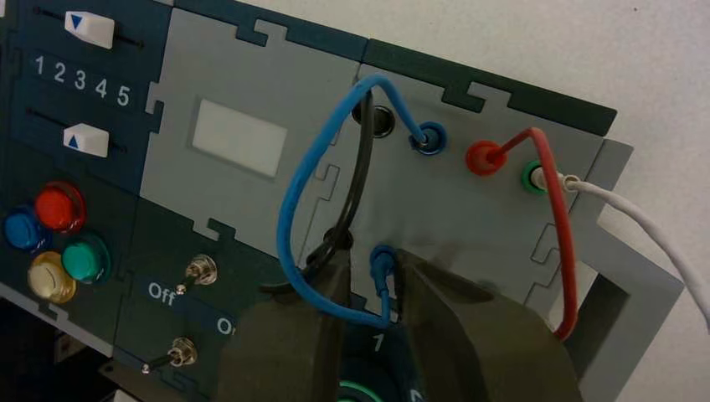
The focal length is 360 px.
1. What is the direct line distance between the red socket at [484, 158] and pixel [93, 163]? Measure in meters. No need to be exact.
0.21 meters or so.
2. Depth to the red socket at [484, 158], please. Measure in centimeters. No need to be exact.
14 centimeters, roughly.
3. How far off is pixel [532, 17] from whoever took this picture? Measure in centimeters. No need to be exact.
I'd estimate 14 centimeters.
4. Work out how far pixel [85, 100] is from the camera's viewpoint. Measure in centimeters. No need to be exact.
Looks like 20 centimeters.
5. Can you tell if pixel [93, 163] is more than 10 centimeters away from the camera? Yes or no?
Yes
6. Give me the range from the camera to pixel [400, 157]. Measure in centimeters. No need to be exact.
That's 16 centimeters.
